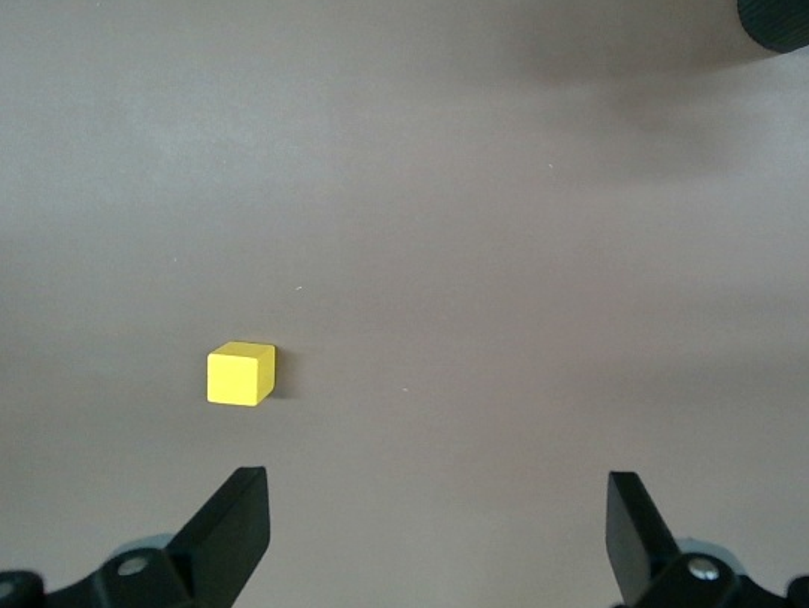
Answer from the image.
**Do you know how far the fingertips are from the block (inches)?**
Approximately 17.6 inches.

